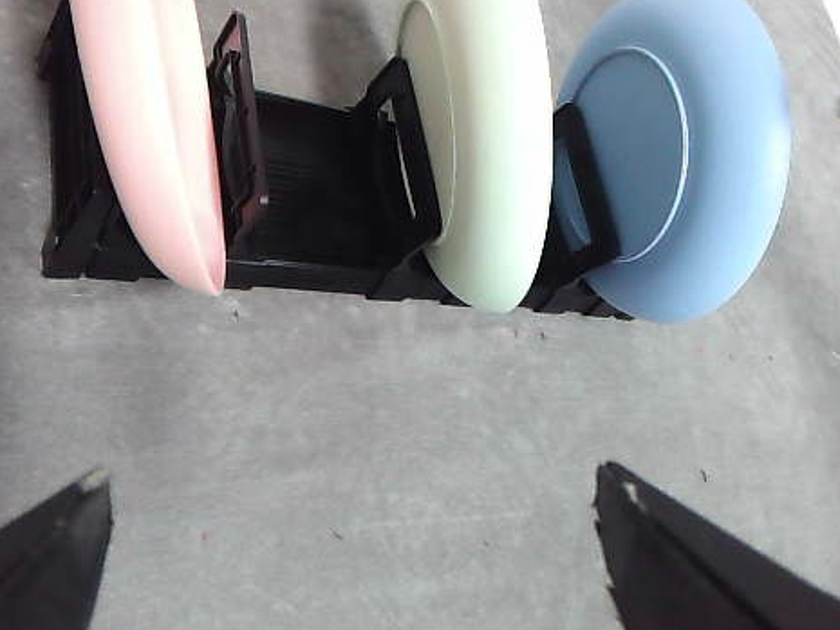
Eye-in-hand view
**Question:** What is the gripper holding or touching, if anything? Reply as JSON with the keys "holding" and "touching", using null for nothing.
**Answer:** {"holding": null, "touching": null}

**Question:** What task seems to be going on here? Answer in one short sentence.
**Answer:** The robot seems to be putting plates into a rack or taking them out.

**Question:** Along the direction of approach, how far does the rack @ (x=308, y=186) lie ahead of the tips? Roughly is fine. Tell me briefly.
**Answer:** It's 35 cm.

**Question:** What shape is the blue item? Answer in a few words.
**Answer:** Round and shallow, like a disc

